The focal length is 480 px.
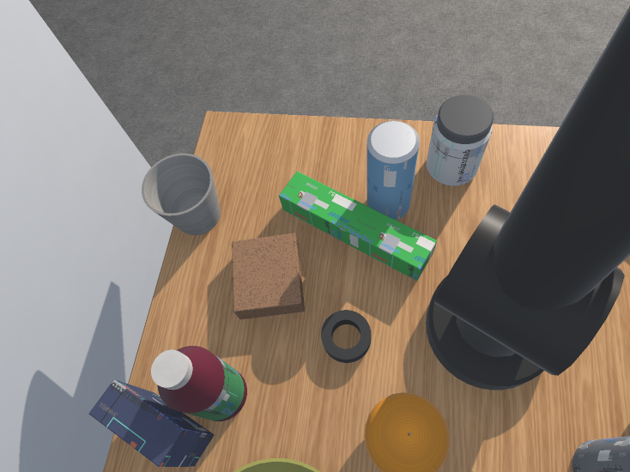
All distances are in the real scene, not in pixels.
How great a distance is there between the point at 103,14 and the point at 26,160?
1.537 m

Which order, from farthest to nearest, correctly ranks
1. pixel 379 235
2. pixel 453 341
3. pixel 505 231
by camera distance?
pixel 379 235
pixel 453 341
pixel 505 231

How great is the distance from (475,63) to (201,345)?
1388mm

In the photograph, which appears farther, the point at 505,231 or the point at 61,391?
the point at 61,391

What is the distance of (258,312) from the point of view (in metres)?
0.542

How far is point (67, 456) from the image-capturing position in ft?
2.336

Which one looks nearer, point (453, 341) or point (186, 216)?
point (453, 341)

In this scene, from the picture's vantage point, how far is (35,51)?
59.1 centimetres

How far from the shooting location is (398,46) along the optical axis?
1.628 metres

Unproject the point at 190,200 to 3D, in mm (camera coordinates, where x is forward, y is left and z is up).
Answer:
(632, 163, 47)

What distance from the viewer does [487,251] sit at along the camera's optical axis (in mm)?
370

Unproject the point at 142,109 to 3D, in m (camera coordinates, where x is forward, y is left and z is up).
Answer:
(1.621, 0.577, 0.424)

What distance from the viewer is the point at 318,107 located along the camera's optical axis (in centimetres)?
155.0

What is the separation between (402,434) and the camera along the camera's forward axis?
422 mm

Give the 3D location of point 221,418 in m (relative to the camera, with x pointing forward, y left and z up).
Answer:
(0.493, 0.096, -0.188)

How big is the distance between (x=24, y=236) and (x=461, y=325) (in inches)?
20.70

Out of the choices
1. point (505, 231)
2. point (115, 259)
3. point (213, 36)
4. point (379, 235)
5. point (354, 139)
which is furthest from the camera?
point (213, 36)

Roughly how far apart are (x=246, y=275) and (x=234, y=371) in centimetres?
10.8

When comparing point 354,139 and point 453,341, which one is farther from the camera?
point 354,139

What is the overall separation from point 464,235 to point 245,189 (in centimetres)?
28.4

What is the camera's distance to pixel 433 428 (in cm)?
42.7

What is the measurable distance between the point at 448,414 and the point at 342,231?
0.748 ft

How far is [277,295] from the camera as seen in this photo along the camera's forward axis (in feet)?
1.750
